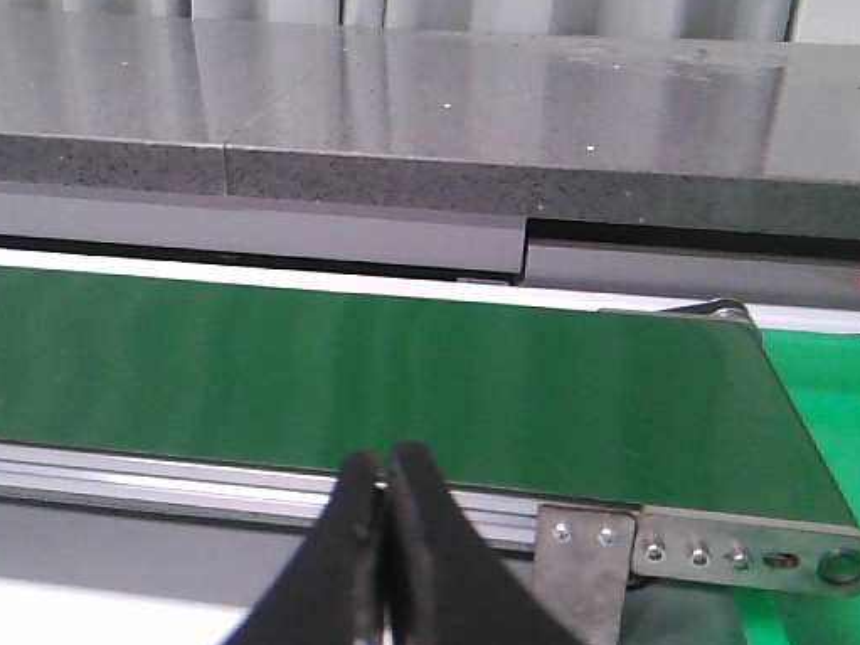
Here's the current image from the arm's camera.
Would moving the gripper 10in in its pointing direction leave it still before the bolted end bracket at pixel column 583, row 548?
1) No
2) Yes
1) No
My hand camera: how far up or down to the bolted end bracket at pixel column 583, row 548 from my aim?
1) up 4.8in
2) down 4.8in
2) down 4.8in
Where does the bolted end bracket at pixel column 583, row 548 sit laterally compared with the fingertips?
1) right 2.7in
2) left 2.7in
1) right 2.7in
